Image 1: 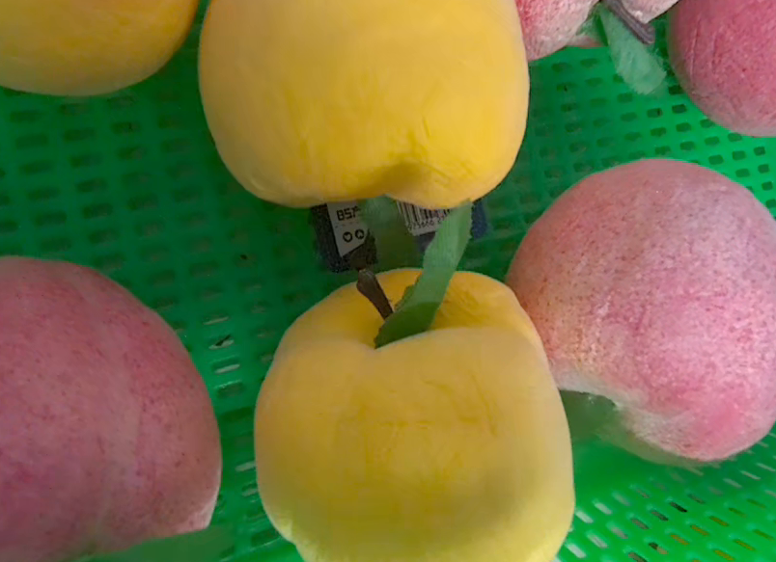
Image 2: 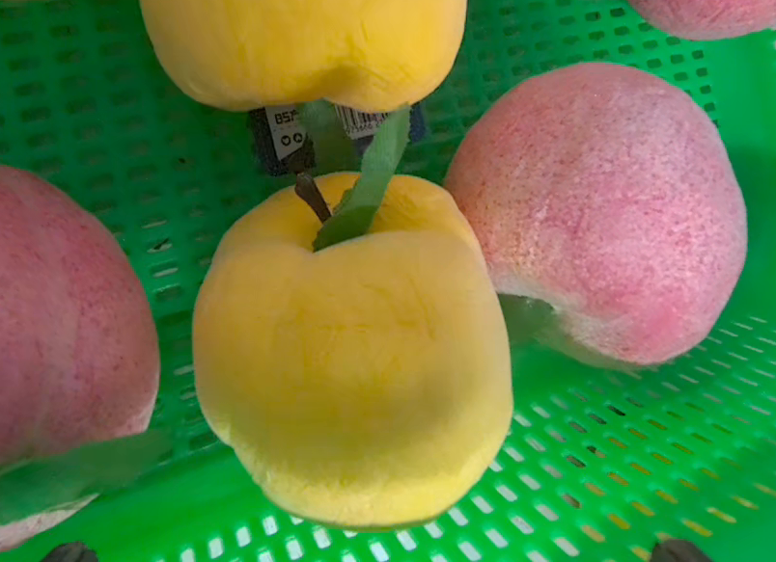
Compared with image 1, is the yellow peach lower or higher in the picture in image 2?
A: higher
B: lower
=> A
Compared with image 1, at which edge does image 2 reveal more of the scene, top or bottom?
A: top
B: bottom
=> B
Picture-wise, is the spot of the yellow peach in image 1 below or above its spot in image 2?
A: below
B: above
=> A
